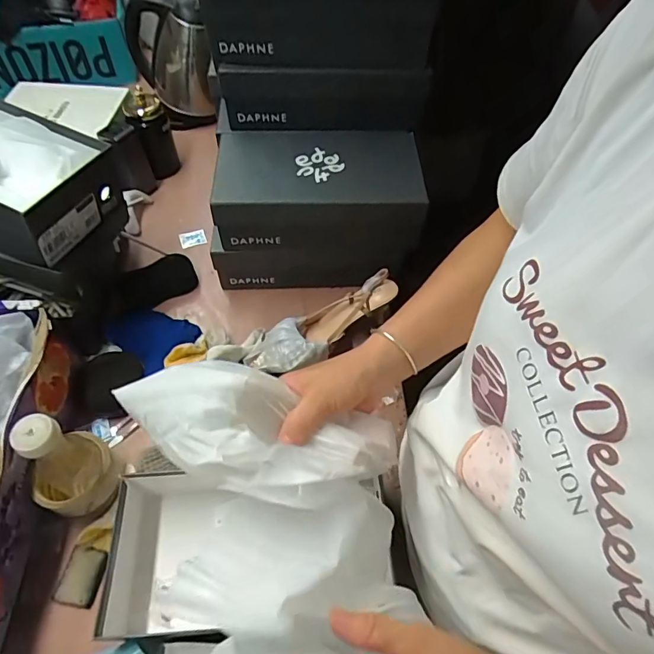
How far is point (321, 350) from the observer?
2.177 ft

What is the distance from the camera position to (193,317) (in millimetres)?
746

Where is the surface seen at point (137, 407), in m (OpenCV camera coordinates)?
(-0.163, 0.069, 0.403)

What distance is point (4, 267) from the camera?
0.581 m

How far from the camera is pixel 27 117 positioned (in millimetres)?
593

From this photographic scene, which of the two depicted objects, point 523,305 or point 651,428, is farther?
point 523,305

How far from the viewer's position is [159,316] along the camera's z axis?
0.740 m

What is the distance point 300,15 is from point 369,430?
51.5cm

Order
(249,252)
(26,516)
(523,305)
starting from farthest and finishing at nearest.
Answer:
(249,252) → (26,516) → (523,305)

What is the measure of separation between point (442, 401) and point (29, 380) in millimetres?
452

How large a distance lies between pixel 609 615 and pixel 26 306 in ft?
2.054

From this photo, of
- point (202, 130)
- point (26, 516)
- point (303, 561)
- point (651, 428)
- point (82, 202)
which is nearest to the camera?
point (651, 428)

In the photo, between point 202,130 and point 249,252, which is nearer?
point 249,252

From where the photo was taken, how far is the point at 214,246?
69.7 cm

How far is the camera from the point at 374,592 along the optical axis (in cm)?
39.0

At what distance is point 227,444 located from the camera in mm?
370

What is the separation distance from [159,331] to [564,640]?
60.8 cm

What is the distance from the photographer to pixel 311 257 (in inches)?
28.30

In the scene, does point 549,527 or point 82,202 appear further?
point 82,202

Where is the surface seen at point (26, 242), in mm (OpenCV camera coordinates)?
(-350, -98, 545)

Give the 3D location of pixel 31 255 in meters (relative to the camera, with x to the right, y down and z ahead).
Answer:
(-0.354, -0.086, 0.560)

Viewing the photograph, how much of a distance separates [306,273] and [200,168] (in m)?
0.379

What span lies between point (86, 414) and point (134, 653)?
0.311 m
